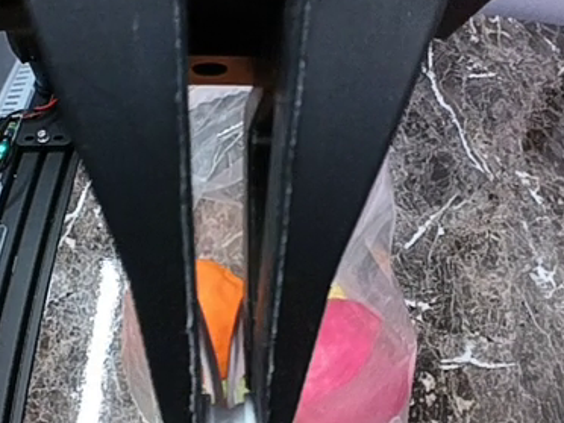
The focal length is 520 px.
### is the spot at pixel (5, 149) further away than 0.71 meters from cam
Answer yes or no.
No.

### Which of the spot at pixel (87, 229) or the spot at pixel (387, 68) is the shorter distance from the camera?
The spot at pixel (387, 68).

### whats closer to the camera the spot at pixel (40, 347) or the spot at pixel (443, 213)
The spot at pixel (40, 347).

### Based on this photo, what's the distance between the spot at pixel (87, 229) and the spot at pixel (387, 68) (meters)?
0.443 meters.

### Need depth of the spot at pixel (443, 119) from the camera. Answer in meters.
0.551 meters.

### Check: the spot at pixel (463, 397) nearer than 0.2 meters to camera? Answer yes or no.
No.

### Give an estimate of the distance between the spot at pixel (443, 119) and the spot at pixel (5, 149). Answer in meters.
0.480 meters.

